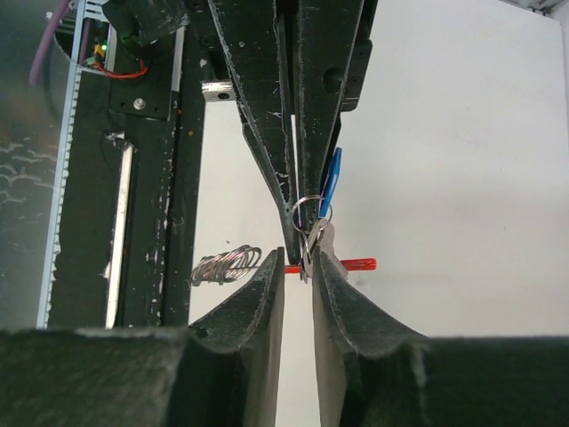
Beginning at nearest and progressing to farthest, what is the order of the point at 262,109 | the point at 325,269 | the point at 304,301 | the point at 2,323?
the point at 325,269 → the point at 262,109 → the point at 2,323 → the point at 304,301

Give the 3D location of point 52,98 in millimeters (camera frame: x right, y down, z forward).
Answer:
(-275, -137, 466)

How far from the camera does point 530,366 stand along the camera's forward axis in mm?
31

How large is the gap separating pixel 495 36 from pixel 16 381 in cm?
87.1

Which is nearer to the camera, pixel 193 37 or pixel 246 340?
pixel 246 340

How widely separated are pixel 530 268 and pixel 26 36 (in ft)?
2.73

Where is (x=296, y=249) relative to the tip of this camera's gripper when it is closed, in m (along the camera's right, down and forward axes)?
(0.000, -0.001, 0.016)

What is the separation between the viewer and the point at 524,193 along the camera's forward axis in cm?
68.0

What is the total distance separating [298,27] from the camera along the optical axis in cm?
12.6

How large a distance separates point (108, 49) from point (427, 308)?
578 mm

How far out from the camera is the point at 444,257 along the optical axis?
2.001 ft

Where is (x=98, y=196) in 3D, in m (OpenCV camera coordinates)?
(-0.222, -0.021, 0.467)

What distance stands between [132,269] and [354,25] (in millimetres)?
422

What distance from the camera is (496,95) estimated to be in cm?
68.9

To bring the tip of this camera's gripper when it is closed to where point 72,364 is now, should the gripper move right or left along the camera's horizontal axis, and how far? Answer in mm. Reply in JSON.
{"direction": "left", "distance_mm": 23}

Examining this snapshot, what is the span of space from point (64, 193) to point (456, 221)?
1.876 ft

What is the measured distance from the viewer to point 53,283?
443 millimetres

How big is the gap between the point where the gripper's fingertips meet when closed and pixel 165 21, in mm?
354

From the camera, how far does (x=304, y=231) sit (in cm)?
16.1

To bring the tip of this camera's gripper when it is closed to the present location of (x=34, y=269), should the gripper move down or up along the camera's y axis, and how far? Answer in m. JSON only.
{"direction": "down", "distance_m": 0.045}

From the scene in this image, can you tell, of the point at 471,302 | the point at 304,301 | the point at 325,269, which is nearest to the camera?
the point at 325,269

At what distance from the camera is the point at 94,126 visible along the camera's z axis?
0.47 m

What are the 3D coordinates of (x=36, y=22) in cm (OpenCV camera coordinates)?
(-29.9, -23.0, 47.1)

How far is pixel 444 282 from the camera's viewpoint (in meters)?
0.60

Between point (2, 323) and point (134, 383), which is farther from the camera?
point (2, 323)

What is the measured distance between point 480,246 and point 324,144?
0.59 meters

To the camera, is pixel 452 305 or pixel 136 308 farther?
pixel 452 305
